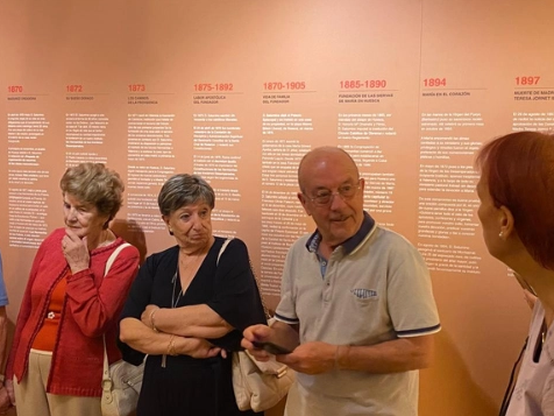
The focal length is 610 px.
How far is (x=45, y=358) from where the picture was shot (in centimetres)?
261

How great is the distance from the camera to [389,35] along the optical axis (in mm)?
2559

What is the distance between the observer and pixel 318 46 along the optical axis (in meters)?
2.66

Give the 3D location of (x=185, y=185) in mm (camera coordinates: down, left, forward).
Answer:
(-88, 362, 2410)

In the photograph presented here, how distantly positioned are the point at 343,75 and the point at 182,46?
79cm

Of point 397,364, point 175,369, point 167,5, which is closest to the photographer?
point 397,364

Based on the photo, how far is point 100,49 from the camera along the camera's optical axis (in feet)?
9.76

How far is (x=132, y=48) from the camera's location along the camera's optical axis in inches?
115

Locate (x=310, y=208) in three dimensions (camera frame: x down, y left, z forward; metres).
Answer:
(0.00, -0.11, 2.04)

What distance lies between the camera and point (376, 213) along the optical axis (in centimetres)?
263

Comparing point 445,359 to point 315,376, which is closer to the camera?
point 315,376

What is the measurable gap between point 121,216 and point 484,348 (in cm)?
178

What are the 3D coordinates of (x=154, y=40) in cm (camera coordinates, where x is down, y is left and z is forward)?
(-80, 59, 289)

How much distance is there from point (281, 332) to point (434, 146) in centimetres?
101

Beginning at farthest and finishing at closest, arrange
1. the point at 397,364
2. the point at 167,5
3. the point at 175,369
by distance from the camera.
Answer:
the point at 167,5
the point at 175,369
the point at 397,364

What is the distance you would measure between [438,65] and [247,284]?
118cm

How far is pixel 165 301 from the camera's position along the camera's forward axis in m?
2.40

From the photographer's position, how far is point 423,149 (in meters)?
2.55

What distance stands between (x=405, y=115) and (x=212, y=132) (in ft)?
2.91

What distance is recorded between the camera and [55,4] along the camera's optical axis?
119 inches

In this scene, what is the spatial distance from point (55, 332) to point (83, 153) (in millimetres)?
924

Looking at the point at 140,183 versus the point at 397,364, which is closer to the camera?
the point at 397,364

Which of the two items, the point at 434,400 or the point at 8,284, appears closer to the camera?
the point at 434,400
